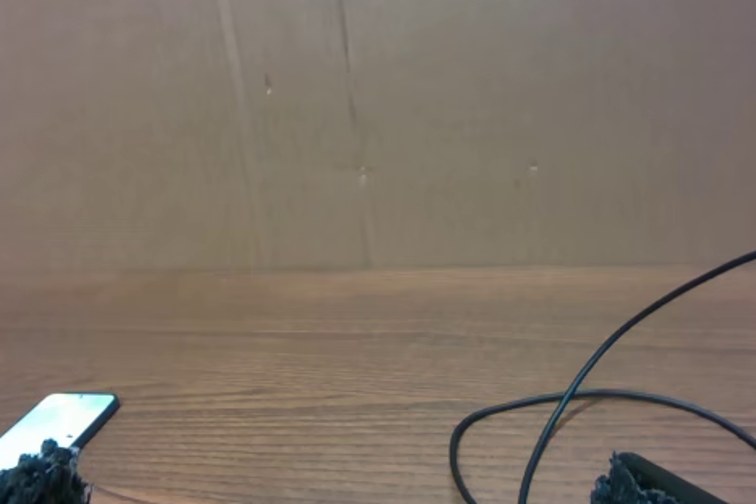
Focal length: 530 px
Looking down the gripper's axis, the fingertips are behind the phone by 27.5 centimetres.
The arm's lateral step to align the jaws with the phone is 23.5 centimetres to the left.
